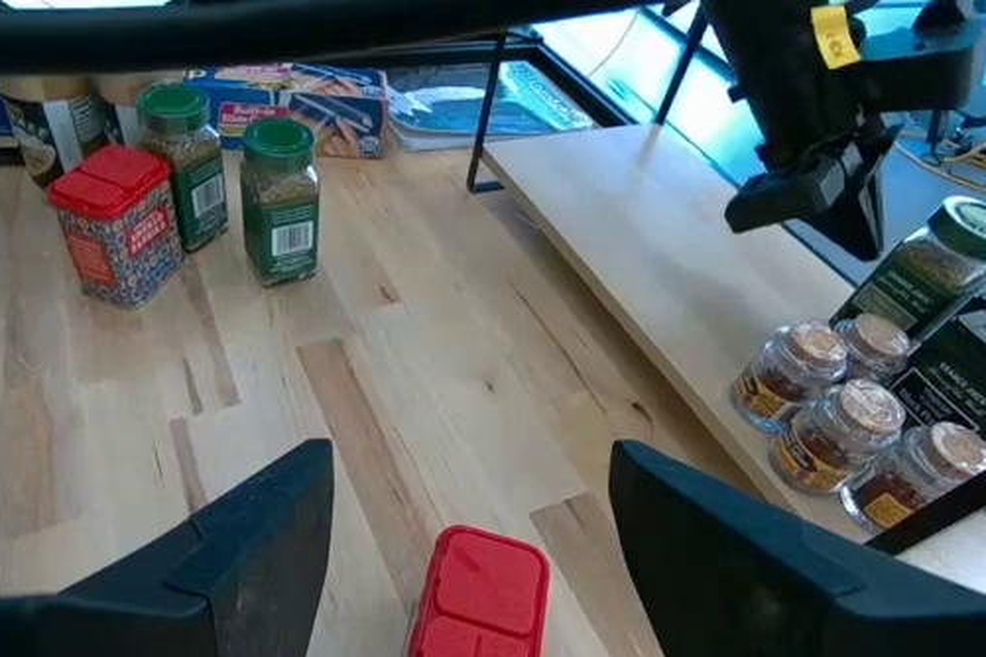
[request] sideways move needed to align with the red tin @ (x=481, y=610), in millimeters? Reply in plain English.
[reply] Relative to the jaws, the side-to-side position of the red tin @ (x=481, y=610) is 14 mm to the right.
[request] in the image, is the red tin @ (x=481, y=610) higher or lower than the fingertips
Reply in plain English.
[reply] The red tin @ (x=481, y=610) is lower in the image.
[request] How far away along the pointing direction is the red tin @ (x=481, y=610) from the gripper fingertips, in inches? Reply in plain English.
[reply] Projected onto the approach axis, the distance from the fingertips to the red tin @ (x=481, y=610) comes to 3.8 in.
